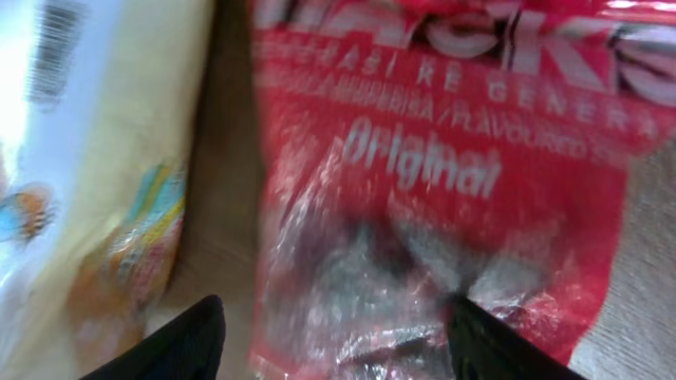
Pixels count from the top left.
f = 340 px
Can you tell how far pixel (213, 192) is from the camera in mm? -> It's about 140 millimeters away.
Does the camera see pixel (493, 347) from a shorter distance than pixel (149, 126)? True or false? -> True
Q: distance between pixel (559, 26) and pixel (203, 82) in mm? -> Just about 111 millimeters.
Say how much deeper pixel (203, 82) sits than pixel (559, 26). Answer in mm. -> Depth difference is 57 millimeters.
